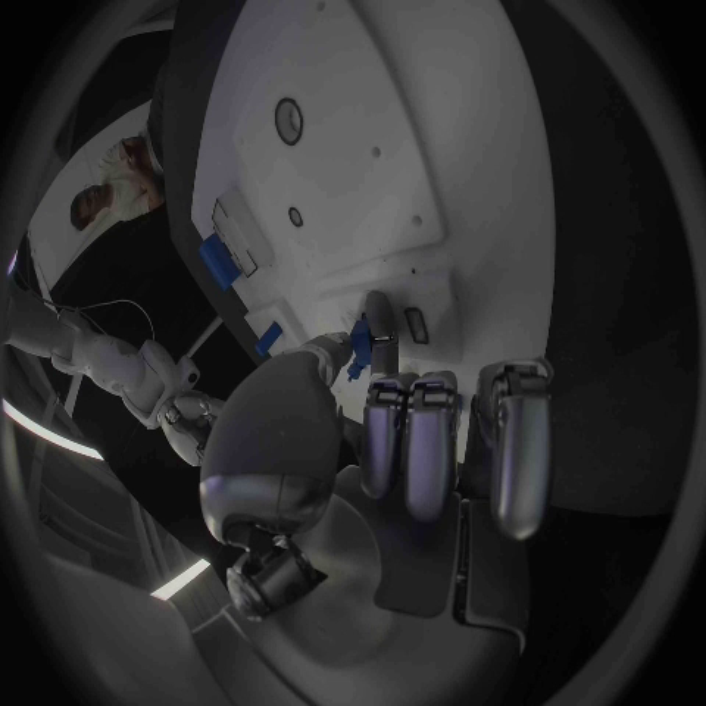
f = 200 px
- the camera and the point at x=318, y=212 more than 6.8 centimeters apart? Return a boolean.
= true
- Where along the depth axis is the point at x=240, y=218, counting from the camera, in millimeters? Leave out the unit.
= 147
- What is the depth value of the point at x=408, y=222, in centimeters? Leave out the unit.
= 8.2
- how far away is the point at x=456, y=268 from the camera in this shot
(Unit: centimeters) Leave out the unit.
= 9.0
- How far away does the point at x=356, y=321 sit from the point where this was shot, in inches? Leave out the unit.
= 5.5
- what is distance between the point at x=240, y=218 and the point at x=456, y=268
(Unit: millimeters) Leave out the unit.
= 177
